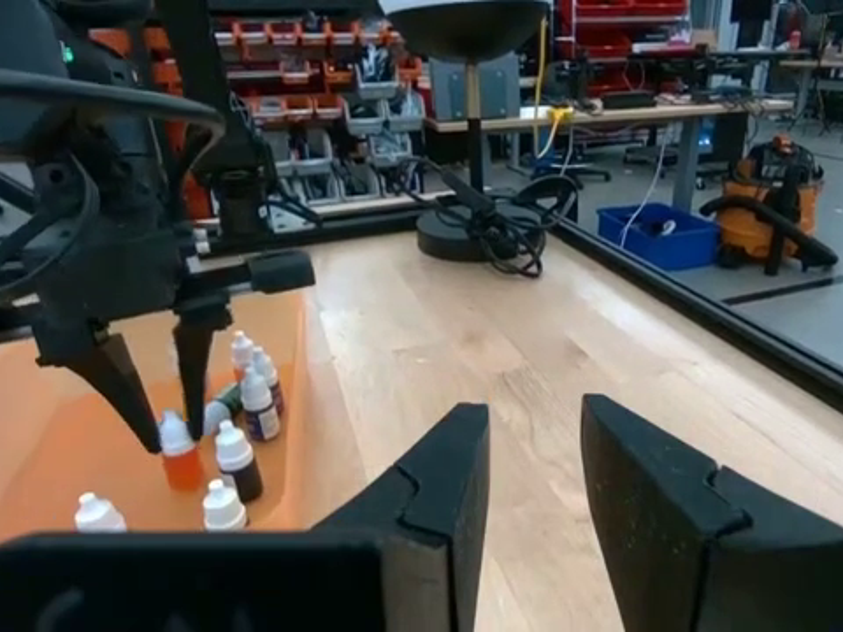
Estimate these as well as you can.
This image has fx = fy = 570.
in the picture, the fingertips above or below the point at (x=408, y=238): below
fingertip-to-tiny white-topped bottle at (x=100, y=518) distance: 23 centimeters
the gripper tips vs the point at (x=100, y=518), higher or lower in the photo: higher
